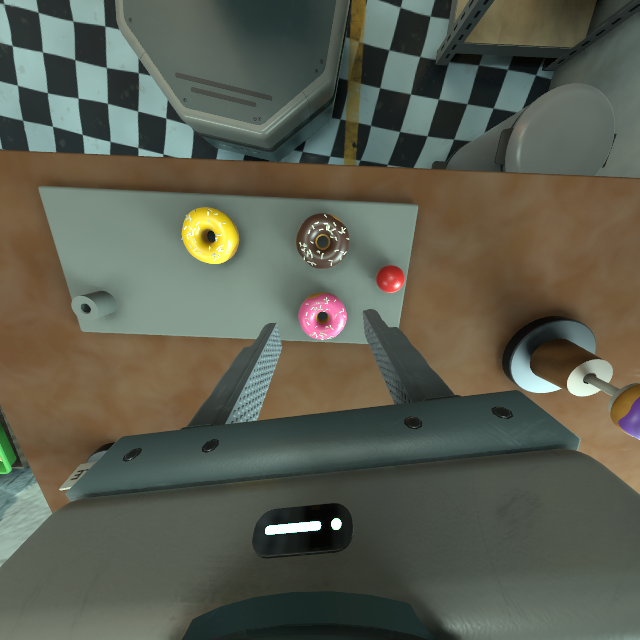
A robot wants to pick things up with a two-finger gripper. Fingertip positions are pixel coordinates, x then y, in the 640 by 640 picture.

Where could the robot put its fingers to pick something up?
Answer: [[289, 314], [355, 313]]

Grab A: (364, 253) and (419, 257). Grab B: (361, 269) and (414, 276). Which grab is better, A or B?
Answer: B

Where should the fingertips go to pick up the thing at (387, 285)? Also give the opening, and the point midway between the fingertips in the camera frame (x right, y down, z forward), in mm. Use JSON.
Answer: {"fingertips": [[373, 297], [401, 255]], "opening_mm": 46, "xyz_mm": [64, -41, 231]}

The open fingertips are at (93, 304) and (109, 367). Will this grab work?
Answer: No

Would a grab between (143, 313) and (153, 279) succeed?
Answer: No

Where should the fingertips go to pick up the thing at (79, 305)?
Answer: [[87, 281], [113, 324]]

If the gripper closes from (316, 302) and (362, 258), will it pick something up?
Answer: No

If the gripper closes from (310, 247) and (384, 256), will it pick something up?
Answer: No

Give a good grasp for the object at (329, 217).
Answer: [[286, 249], [359, 233]]

